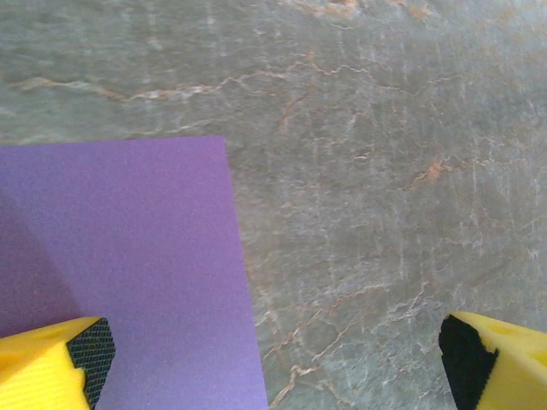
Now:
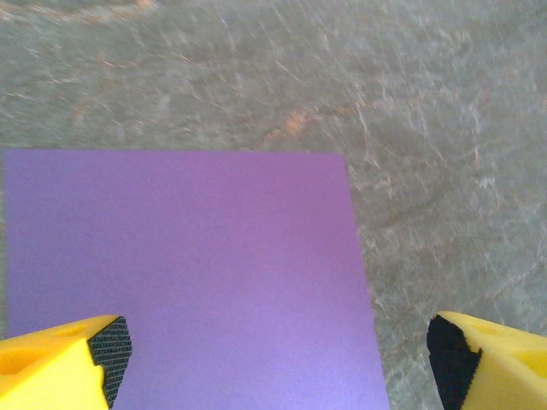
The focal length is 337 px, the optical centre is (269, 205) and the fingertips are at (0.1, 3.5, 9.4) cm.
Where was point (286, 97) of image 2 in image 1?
[432, 141]
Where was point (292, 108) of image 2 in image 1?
[434, 154]
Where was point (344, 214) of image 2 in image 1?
[451, 270]
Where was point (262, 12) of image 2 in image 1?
[428, 45]
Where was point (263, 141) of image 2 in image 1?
[412, 183]
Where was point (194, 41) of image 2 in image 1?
[380, 61]
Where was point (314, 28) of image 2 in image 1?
[458, 74]
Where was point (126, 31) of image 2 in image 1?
[332, 32]
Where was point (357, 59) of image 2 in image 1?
[479, 114]
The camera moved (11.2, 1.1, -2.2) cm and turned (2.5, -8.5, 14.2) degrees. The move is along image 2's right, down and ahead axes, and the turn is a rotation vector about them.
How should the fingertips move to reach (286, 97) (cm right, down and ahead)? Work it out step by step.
Match in image 1: (432, 141)
Lens distortion: small
Without the rotation = (432, 141) rotated by (-2.5, 8.5, -14.2) degrees = (475, 104)
Parallax in x = 475 − 286 = 189 px
Pixels from centre = 475 − 269 = 206 px
Depth = (focal length × move right − pixels from centre × move ahead) ÷ parallax = (337 × 11.2 − 206 × (-2.2)) ÷ 189 = (3774.4 − (-453.2)) ÷ 189 = 4227.6 ÷ 189 = 22.4 cm
Right of the camera = (x − centre x) × depth ÷ focal length = (286 − 269) × 22.4 ÷ 337 = 1.1 cm
Down from the camera = (y − centre y) × depth ÷ focal length = (97 − 205) × 22.4 ÷ 337 = -7.2 cm
From the fingertips = (right, down, depth) − fingertips = (1.1, -7.2, 22.4) − (0.1, 3.5, 9.4) = (1.0, -10.7, 13.0) cm
Between the fingers? no
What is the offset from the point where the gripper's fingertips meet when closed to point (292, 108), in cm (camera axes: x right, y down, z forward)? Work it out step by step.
Match in image 1: (434, 154)
Lens distortion: small
Without the rotation = (434, 154) rotated by (-2.5, 8.5, -14.2) degrees = (481, 117)
Parallax in x = 481 − 292 = 189 px
Pixels from centre = 481 − 269 = 212 px
Depth = (focal length × move right − pixels from centre × move ahead) ÷ parallax = (337 × 11.2 − 212 × (-2.2)) ÷ 189 = (3774.4 − (-466.4)) ÷ 189 = 4240.8 ÷ 189 = 22.4 cm
Right of the camera = (x − centre x) × depth ÷ focal length = (292 − 269) × 22.4 ÷ 337 = 1.5 cm
Down from the camera = (y − centre y) × depth ÷ focal length = (108 − 205) × 22.4 ÷ 337 = -6.4 cm
From the fingertips = (right, down, depth) − fingertips = (1.5, -6.4, 22.4) − (0.1, 3.5, 9.4) = (1.4, -9.9, 13.0) cm
Between the fingers? no
